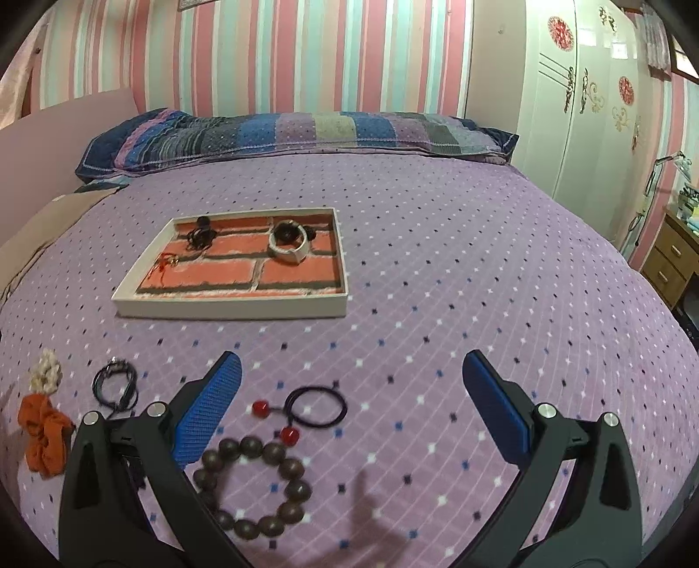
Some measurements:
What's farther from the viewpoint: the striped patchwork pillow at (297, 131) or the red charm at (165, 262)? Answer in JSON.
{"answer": "striped patchwork pillow"}
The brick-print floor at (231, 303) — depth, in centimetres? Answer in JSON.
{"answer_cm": 28.7}
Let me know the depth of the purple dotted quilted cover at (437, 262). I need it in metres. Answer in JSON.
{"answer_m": 0.421}
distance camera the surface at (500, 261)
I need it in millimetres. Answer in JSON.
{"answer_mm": 430}
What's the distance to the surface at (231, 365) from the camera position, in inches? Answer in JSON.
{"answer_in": 3.9}
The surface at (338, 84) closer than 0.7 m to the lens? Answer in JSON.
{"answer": false}
